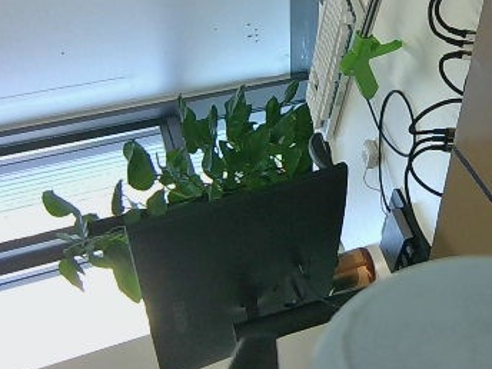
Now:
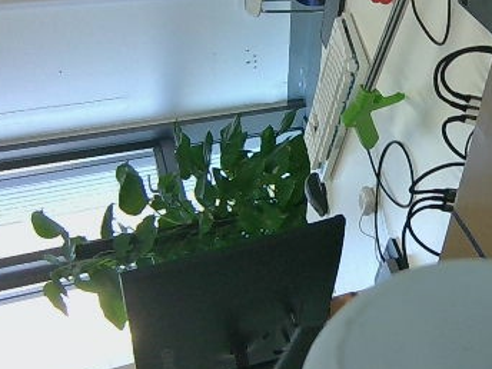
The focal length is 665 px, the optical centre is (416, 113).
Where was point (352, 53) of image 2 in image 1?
[348, 5]
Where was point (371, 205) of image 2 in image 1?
[374, 158]
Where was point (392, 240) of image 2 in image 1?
[397, 191]
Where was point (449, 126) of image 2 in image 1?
[446, 63]
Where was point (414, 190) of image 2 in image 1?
[414, 130]
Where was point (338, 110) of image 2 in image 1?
[337, 65]
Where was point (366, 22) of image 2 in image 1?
out of view
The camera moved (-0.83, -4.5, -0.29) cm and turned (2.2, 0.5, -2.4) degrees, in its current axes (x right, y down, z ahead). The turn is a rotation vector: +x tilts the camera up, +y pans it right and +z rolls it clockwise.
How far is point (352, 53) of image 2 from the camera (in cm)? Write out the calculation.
Match in image 1: (348, 5)
Lens distortion: small
Corrected for the turn = (348, 5) rotated by (-2.2, -0.5, 2.4) degrees = (347, 28)
Disparity in y = 28 - 53 = -25 px
Pixels from centre = 28 - 113 = -85 px
Depth = (focal length * move down - pixels from centre * move ahead) / disparity = (665 * (-4.5) - (-85) * (-0.29)) / (-25) = (-2992.5 - 24.65) / (-25) = -3017.15 / (-25) = 120.7 cm
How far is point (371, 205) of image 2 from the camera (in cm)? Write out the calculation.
Match in image 1: (374, 158)
Lens distortion: small
Corrected for the turn = (374, 158) rotated by (-2.2, -0.5, 2.4) degrees = (366, 182)
Disparity in y = 182 - 205 = -23 px
Pixels from centre = 182 - 113 = 69 px
Depth = (focal length * move down - pixels from centre * move ahead) / disparity = (665 * (-4.5) - 69 * (-0.29)) / (-23) = (-2992.5 - (-20.01)) / (-23) = -2972.49 / (-23) = 129.2 cm
